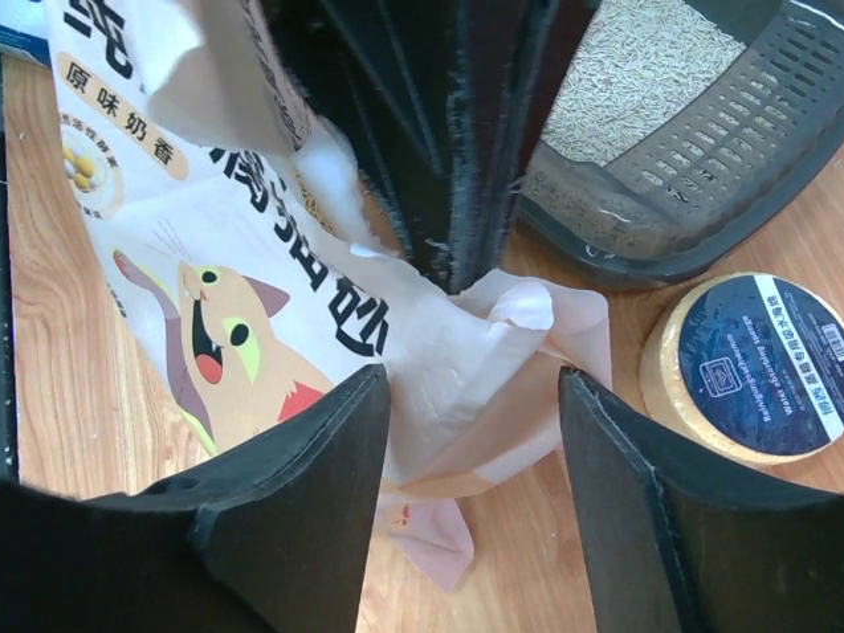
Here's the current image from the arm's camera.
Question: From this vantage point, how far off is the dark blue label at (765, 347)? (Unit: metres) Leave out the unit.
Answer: 0.29

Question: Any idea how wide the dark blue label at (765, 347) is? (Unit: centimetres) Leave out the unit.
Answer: 9

